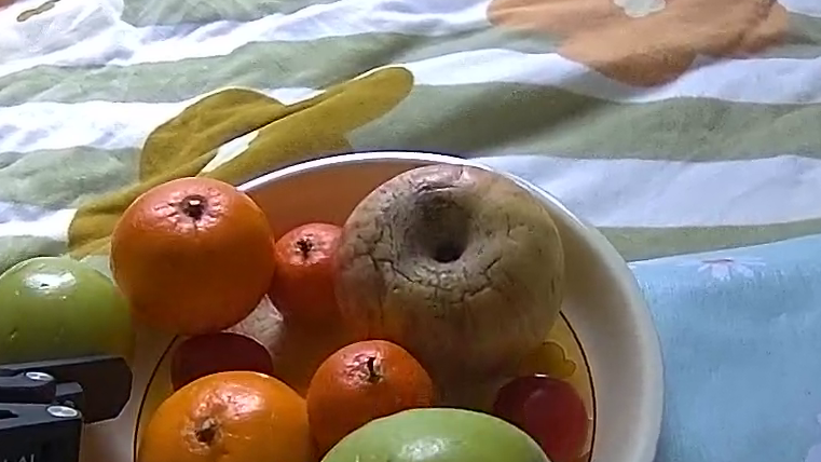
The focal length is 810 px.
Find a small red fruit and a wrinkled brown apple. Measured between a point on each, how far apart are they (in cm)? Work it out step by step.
Small red fruit: at (541, 405), depth ≈ 24.1 cm
Wrinkled brown apple: at (451, 259), depth ≈ 24.4 cm
Difference across the image ≈ 5.2 cm
Depth difference = 24.4 - 24.1 = 0.3 cm
Distance = √(difference across the image² + depth difference²) = √(5.2² + 0.3²) = 5.2 cm
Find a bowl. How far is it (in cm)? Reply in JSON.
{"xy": [606, 352], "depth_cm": 25.8}
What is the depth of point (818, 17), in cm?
68.2
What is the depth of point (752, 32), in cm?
67.0
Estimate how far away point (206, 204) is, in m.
0.258
